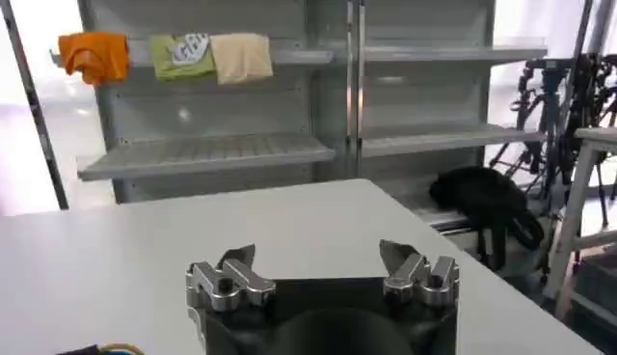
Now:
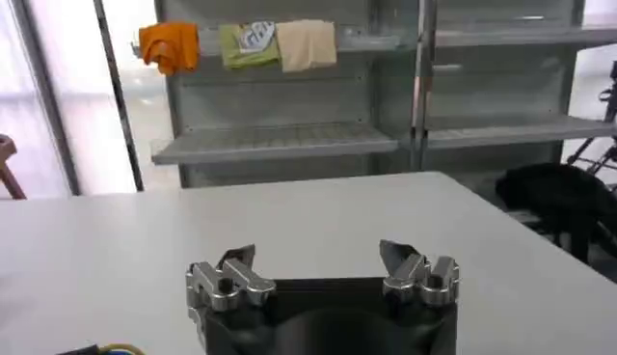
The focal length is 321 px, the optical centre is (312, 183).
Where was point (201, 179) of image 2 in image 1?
[138, 194]
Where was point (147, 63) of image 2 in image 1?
[69, 72]
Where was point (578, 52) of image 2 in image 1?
[492, 68]
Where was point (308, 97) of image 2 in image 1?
[249, 109]
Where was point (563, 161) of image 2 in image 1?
[486, 164]
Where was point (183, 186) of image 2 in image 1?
[119, 202]
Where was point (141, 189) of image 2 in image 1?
[66, 207]
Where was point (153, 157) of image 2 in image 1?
[80, 173]
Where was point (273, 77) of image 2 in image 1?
[210, 89]
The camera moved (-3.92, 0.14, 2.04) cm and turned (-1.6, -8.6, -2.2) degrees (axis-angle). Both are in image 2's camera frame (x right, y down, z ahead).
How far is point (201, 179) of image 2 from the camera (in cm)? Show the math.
Match in image 1: (138, 194)
Lens distortion: small
Without the rotation = (138, 194) rotated by (1.6, 8.6, 2.2) degrees = (196, 179)
Parallax in x = 196 - 201 = -5 px, too small to triangulate
Depth: about 154.2 cm
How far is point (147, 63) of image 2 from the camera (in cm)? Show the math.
Match in image 1: (69, 72)
Lens distortion: small
Without the rotation = (69, 72) rotated by (1.6, 8.6, 2.2) degrees = (140, 65)
Parallax in x = 140 - 147 = -7 px, too small to triangulate
Depth: about 104.5 cm
